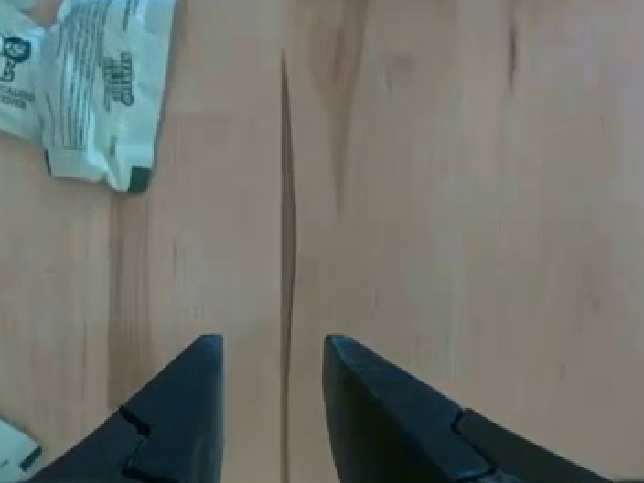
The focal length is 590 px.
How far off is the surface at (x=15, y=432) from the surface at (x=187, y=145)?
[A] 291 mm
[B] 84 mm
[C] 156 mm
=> [B] 84 mm
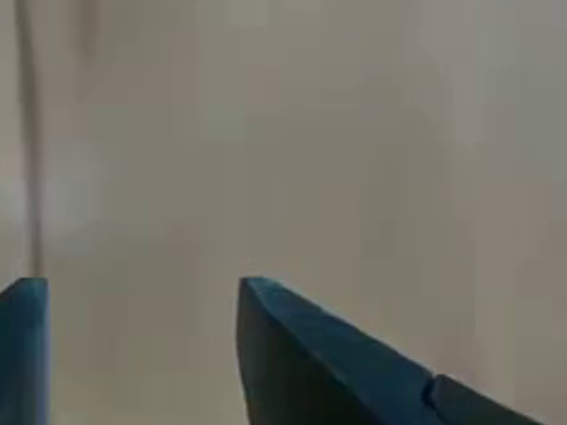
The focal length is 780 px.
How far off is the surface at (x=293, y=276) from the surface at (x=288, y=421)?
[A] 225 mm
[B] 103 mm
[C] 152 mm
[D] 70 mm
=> [D] 70 mm
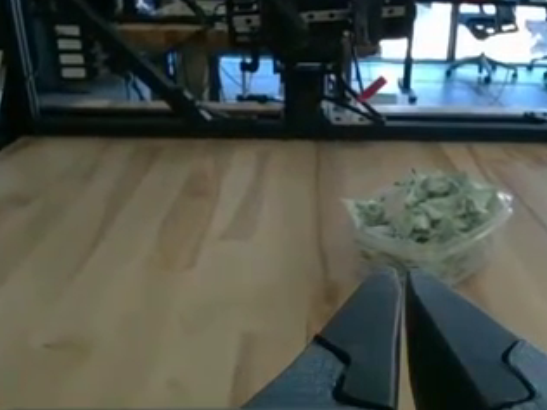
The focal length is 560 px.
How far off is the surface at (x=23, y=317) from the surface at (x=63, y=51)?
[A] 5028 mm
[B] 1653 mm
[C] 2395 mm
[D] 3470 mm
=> [B] 1653 mm
